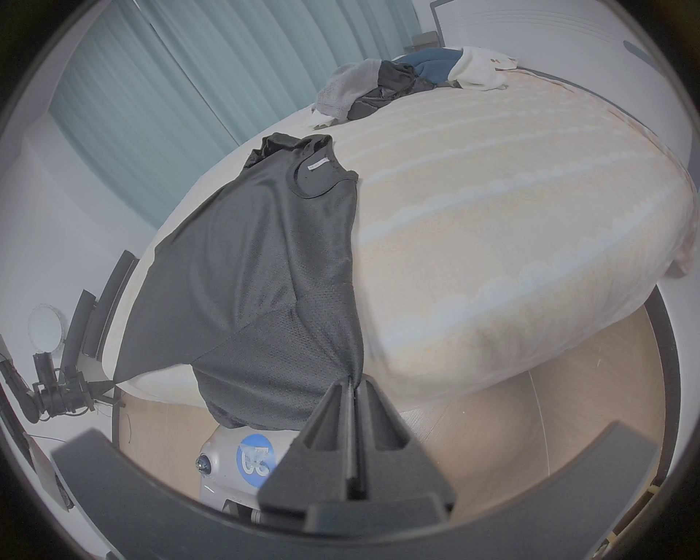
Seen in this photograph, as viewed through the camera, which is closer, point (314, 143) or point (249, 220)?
point (249, 220)

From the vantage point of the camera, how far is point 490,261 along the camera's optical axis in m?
0.097

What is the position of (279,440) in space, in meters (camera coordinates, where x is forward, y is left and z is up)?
(0.227, 0.110, -0.249)

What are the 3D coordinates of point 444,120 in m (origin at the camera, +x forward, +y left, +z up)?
(0.207, -0.138, 0.232)

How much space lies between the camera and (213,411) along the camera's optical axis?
0.122 m

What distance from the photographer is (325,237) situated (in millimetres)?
155

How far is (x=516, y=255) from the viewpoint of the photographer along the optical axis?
92mm

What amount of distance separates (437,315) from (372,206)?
10.6cm

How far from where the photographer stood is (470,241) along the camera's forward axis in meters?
0.107

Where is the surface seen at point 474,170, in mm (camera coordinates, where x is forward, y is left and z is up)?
(136, -111, 98)

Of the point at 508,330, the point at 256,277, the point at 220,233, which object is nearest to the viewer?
the point at 508,330

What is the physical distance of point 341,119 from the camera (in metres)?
0.323

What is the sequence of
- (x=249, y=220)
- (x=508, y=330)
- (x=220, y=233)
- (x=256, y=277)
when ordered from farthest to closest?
(x=220, y=233) > (x=249, y=220) > (x=256, y=277) > (x=508, y=330)

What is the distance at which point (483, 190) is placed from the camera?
0.398 ft

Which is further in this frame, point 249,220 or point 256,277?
point 249,220

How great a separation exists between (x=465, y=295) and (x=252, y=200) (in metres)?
0.300

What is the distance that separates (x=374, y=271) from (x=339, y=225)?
2.23 inches

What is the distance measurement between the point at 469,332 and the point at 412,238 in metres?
0.070

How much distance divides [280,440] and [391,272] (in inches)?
12.05

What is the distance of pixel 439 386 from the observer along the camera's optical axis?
10.7cm

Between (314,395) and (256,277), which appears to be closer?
(314,395)

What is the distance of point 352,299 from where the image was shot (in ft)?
0.371

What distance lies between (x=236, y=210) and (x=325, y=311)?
0.885 ft
